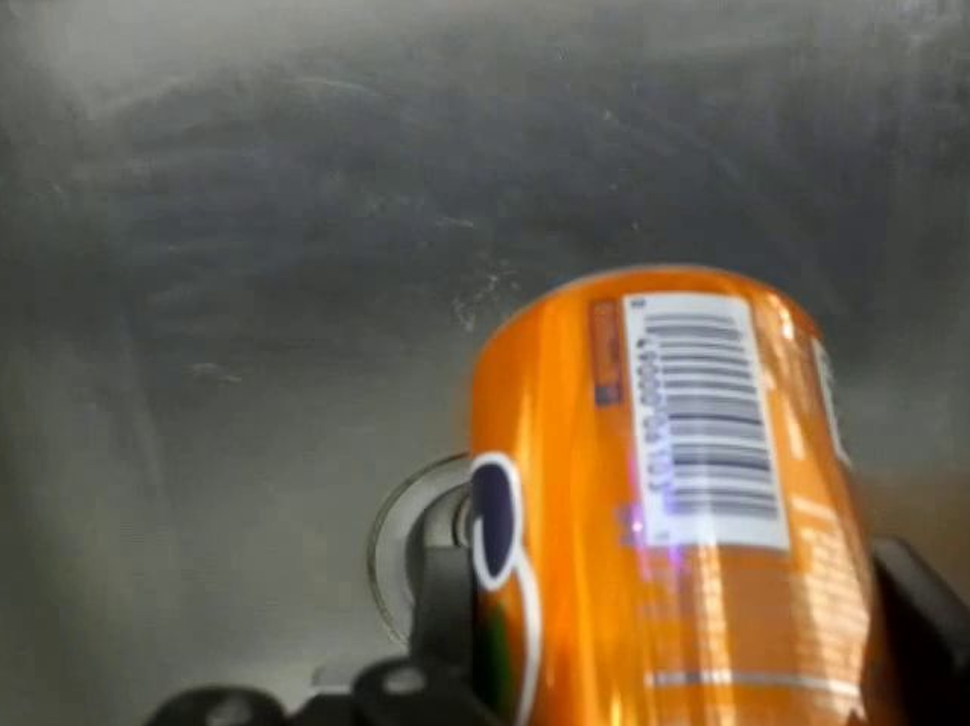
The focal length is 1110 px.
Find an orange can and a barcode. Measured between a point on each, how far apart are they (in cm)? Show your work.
Orange can: at (681, 646), depth ≈ 13.0 cm
Barcode: at (709, 464), depth ≈ 14.1 cm
Gap across the image ≈ 2.2 cm
Depth gap = 14.1 − 13.0 = 1.1 cm
Distance = √(gap across the image² + depth gap²) = √(2.2² + 1.1²) = 2.5 cm
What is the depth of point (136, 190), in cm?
37.4
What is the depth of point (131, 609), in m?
0.458
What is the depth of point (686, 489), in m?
0.139
